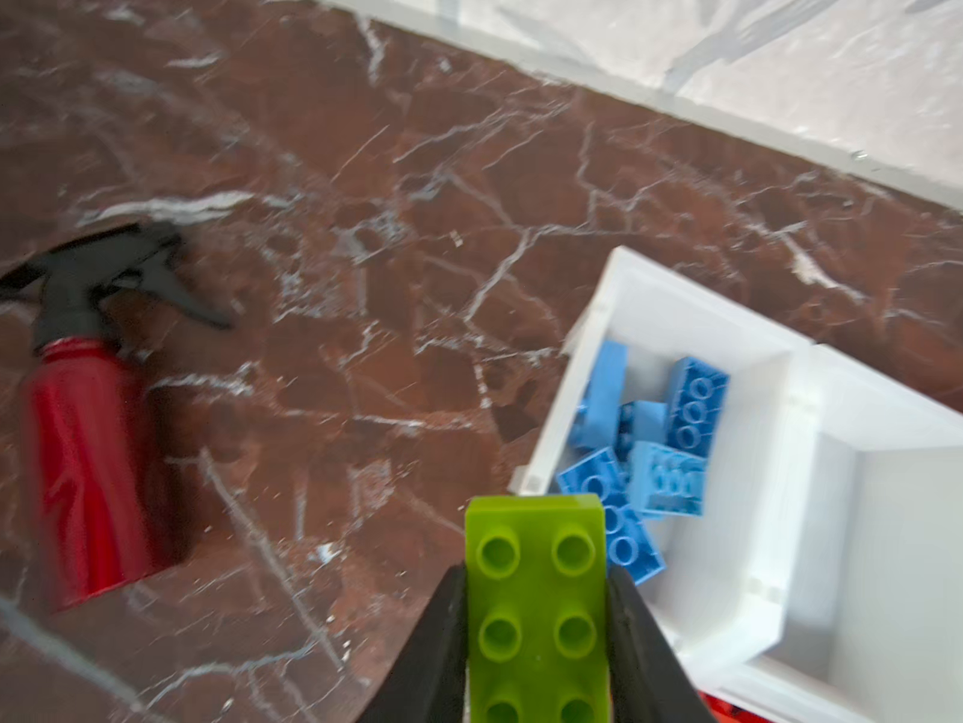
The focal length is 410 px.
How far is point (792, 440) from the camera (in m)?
0.207
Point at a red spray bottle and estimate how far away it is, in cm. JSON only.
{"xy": [95, 465], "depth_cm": 19.0}
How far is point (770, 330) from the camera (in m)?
0.220
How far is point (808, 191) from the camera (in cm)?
34.9
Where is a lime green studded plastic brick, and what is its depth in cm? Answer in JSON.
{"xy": [536, 553], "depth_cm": 8.7}
